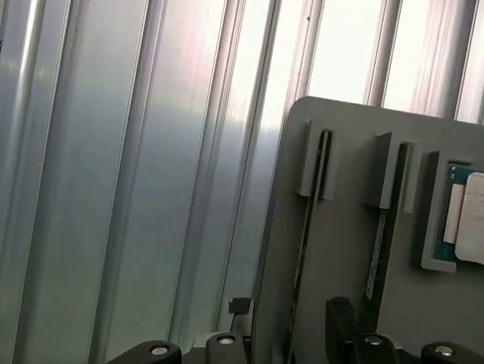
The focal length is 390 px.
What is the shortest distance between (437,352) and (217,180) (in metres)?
0.132

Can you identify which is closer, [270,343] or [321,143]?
[321,143]

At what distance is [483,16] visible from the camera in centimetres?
19.7

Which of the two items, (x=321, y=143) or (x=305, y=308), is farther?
(x=305, y=308)

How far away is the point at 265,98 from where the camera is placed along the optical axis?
20.2cm

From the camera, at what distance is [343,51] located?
0.656ft

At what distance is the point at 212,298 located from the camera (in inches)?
7.95

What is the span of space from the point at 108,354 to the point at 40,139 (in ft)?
0.380

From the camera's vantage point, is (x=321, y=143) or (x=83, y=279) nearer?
(x=321, y=143)

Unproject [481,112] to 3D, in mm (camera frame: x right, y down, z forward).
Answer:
(126, -37, 197)

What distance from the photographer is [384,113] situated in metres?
0.193

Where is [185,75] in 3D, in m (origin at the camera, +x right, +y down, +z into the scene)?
(-0.029, -0.055, 0.204)

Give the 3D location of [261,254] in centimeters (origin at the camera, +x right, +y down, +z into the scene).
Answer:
(1.0, 3.7, 20.1)

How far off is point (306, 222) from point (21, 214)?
146 mm

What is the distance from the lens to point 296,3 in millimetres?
202

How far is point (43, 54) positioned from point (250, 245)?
145 millimetres

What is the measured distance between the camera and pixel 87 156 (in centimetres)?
20.5

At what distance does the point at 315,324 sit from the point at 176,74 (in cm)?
14.6

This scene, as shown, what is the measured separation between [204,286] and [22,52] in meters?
0.152

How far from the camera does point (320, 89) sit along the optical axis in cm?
20.0

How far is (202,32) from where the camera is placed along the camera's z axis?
20.3 cm
